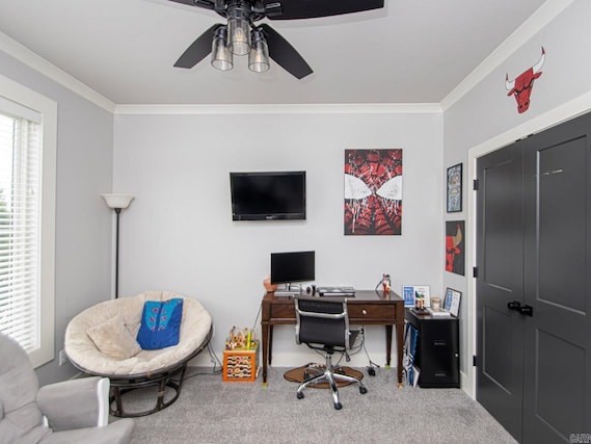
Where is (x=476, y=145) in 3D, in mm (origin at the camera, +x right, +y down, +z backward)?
(1552, -661, -2654)

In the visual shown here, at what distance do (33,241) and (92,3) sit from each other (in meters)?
1.81

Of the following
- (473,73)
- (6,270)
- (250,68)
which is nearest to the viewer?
(250,68)

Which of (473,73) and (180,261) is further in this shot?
(180,261)

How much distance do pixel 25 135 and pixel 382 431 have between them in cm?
349

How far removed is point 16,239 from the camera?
7.44 feet

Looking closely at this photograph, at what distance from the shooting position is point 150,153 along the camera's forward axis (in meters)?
3.31

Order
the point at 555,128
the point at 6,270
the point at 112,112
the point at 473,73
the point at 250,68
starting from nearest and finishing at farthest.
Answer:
the point at 250,68 < the point at 555,128 < the point at 6,270 < the point at 473,73 < the point at 112,112

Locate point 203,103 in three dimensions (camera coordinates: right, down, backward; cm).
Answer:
(-98, -125, -321)

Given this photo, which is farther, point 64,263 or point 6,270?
point 64,263

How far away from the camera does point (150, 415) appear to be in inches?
93.6

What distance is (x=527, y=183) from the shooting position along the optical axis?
79.4 inches

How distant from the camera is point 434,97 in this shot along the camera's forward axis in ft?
10.2

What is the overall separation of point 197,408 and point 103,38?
113 inches

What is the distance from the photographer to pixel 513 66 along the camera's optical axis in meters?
2.18

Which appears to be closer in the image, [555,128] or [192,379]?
[555,128]

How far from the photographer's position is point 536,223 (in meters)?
1.93

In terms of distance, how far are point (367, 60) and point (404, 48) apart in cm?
28

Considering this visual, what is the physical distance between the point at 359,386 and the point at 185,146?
2962 millimetres

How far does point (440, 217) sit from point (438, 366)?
1.46 metres

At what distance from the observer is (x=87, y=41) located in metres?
2.12

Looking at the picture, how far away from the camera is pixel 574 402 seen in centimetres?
165

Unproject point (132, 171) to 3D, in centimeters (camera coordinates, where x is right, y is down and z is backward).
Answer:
(-179, -56, -330)
